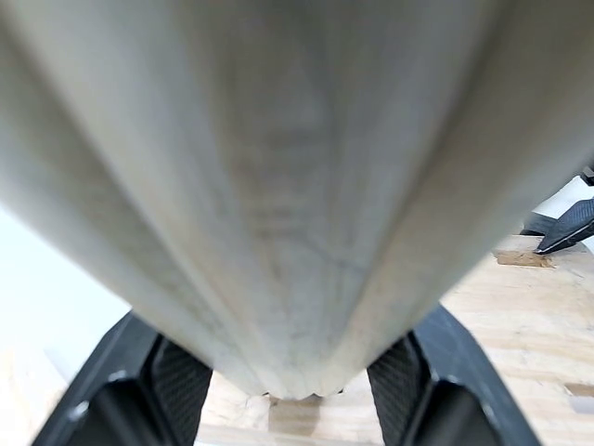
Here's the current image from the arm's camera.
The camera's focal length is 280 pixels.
Question: closest to cam between pixel (553, 395) and pixel (407, 16)?
(A) pixel (407, 16)
(B) pixel (553, 395)
Answer: A

Question: Tell me the distance between pixel (546, 235) and pixel (288, 199).
(A) 287mm
(B) 2599mm
(C) 598mm
(D) 1247mm
Answer: A

Question: Taking depth into account, what's the distance between pixel (553, 395) and pixel (407, 16)?
(A) 104mm
(B) 200mm
Answer: B

Question: Please estimate how far pixel (2, 66) lies from pixel (432, 180).
(A) 109mm
(B) 440mm
(C) 219mm
(D) 54mm
Answer: D

Question: Are the camera and pixel (432, 180) separated by more than 100mm?
(A) No
(B) Yes
Answer: A

Question: Report the depth value at pixel (288, 199).
(A) 26mm
(B) 16mm
(C) 41mm
Answer: C

Question: Is pixel (546, 235) nearer the camera than pixel (550, 70), or is it the reverse?
(A) pixel (550, 70)
(B) pixel (546, 235)
Answer: A

